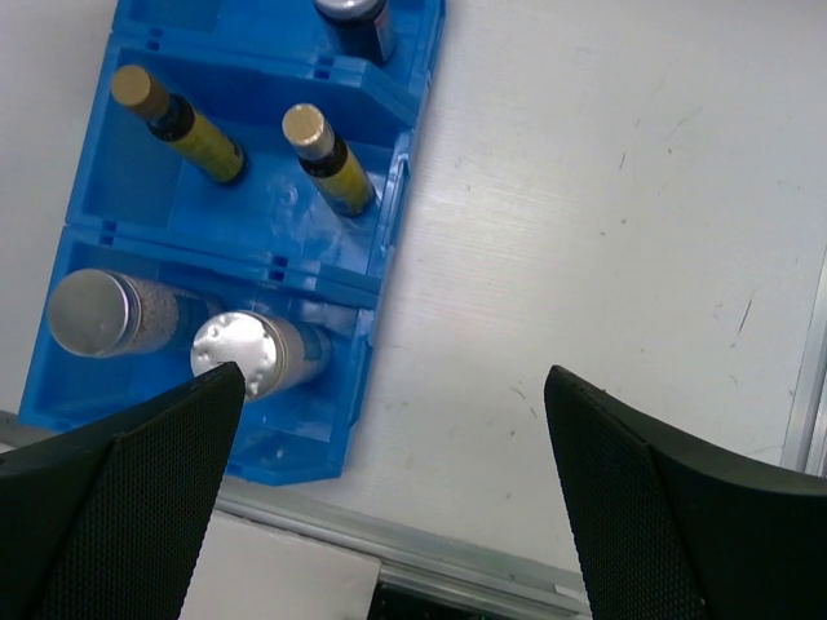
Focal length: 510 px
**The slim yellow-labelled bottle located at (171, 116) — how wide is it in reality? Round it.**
Looks like 3 centimetres.

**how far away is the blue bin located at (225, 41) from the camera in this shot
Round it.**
37 centimetres from the camera.

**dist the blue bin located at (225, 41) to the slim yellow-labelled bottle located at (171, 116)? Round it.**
Approximately 7 centimetres.

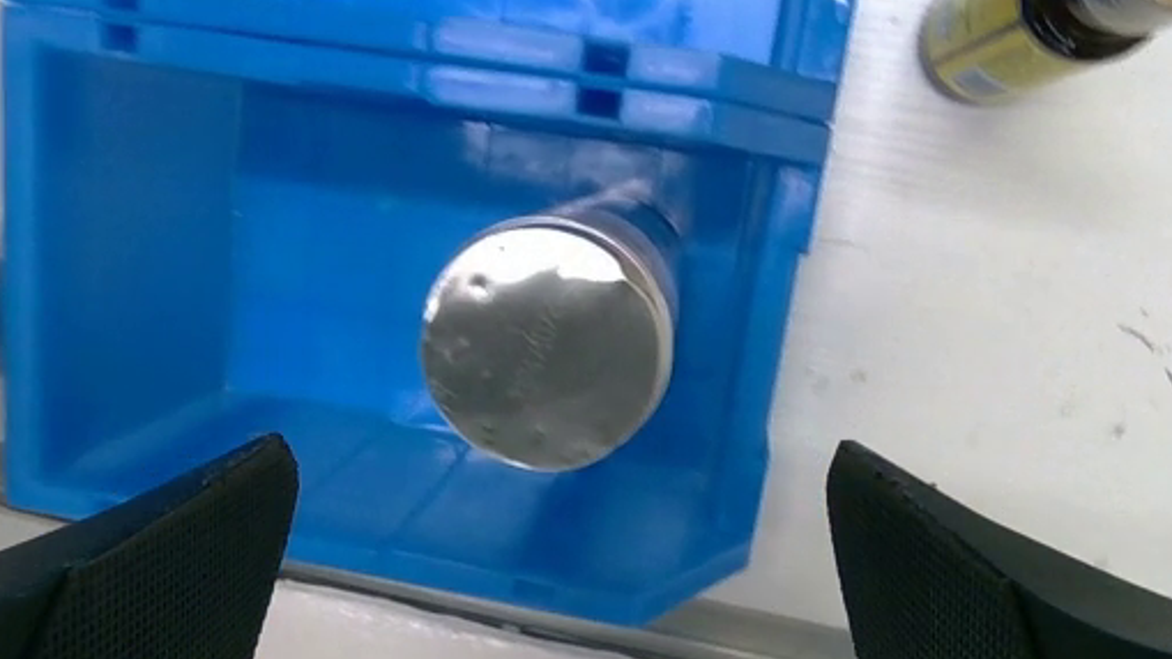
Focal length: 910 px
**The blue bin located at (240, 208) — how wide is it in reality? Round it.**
Looks like 15 centimetres.

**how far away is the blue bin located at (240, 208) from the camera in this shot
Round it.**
37 centimetres from the camera.

